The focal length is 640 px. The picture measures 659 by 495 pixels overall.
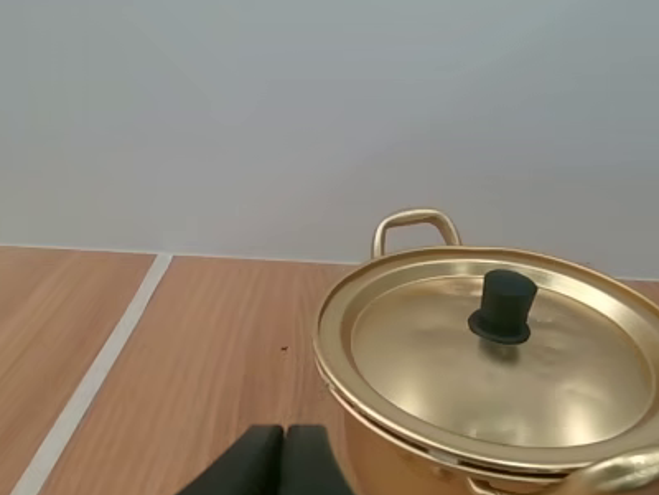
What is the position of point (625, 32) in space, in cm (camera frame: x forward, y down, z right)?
(41.2, -13.8, 19.0)

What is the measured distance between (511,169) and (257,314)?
206 mm

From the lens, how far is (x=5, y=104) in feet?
1.507

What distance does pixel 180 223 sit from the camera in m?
0.494

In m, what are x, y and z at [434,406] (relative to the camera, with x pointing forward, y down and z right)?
(0.242, 0.061, 0.040)

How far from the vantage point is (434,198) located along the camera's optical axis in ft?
1.551

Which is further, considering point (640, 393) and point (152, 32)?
point (152, 32)

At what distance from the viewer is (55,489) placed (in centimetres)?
29.1

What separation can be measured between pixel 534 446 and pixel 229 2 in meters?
0.329

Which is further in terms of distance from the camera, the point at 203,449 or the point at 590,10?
the point at 590,10

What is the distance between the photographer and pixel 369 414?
9.29 inches

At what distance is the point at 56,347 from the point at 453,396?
0.260 metres

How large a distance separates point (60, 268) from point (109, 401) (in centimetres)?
17.0

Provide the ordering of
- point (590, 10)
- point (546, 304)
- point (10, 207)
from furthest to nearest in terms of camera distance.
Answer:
point (10, 207), point (590, 10), point (546, 304)

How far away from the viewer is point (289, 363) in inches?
15.06

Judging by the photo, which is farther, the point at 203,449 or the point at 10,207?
the point at 10,207

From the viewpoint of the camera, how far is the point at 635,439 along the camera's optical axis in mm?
221

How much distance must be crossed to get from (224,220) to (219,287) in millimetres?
57

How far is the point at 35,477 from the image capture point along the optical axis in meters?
0.297

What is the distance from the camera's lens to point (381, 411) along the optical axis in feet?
0.778

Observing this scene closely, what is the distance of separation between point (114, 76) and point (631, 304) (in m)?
0.354

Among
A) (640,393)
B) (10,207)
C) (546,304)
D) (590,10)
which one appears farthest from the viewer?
(10,207)

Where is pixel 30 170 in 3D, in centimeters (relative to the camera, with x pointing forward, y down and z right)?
(48.2, -5.5, -21.9)
